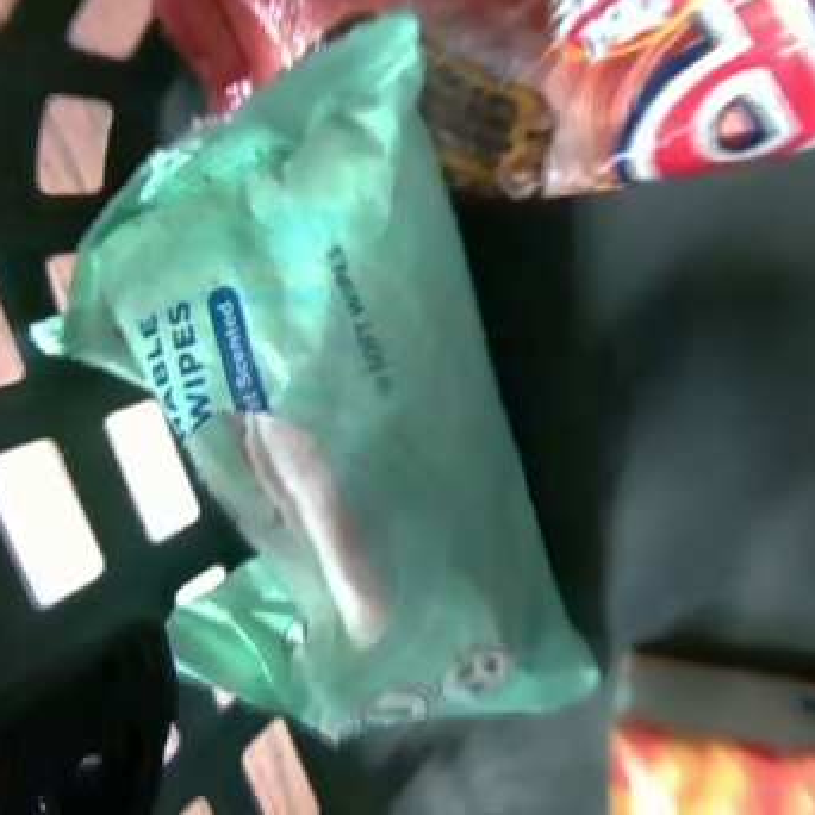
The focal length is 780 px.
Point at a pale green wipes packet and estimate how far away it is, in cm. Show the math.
Position in the image: (275, 294)
Edge pixels: (209, 124), (376, 723)
Span in the image = sqrt((376 - 209)^2 + (723 - 124)^2) = 622 px
Physical span: about 10.2 cm
Depth = focal length * physical span / span in the image = 780 * 10.2 / 622 = 12.8 cm
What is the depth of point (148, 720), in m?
0.091
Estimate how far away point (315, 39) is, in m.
0.126
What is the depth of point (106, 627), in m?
0.142
